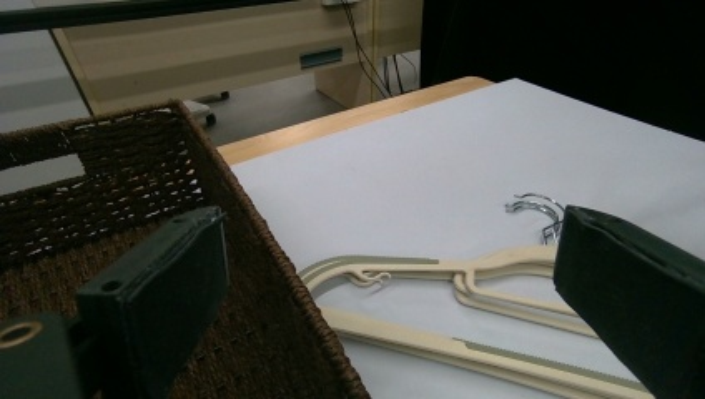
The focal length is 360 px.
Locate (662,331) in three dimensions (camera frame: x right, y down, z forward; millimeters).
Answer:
(56, 24, 65)

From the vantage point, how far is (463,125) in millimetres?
545

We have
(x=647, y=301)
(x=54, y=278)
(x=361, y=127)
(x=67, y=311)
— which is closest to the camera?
(x=647, y=301)

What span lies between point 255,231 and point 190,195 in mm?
231

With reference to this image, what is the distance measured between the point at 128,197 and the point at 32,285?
0.339 ft

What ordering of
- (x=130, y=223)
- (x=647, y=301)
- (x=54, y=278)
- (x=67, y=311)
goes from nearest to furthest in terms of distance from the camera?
(x=647, y=301) → (x=67, y=311) → (x=54, y=278) → (x=130, y=223)

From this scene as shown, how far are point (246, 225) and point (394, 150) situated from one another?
1.030ft

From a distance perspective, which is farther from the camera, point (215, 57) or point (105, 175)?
point (215, 57)

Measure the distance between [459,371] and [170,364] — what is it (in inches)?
9.05

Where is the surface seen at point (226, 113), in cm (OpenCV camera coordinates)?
(-70.9, -48.1, 202.2)

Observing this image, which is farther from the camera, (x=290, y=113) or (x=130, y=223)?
(x=290, y=113)

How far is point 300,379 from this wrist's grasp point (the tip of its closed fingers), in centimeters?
15.1

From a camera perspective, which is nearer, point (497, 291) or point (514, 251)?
point (497, 291)

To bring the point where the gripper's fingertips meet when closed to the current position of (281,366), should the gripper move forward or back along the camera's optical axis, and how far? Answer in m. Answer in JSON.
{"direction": "forward", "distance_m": 0.135}

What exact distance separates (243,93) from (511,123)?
201.2cm

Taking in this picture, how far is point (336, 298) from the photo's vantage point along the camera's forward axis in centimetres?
29.9

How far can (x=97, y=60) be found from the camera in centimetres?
118.4

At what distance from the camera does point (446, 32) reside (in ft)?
4.609

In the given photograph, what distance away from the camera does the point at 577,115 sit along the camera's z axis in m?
0.566

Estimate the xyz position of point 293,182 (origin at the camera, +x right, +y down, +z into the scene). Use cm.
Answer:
(-7.1, -2.1, 43.2)

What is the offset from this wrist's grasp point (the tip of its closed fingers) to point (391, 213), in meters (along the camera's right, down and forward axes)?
(0.031, 0.008, 0.270)

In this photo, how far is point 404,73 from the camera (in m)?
2.122

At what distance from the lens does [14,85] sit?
107.1cm

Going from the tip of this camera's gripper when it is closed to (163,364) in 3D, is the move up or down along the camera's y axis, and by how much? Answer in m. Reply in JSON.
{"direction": "down", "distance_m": 0.022}

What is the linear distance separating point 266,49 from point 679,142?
1369mm

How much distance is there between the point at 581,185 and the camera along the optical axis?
1.381 ft

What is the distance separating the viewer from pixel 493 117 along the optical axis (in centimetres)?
56.7
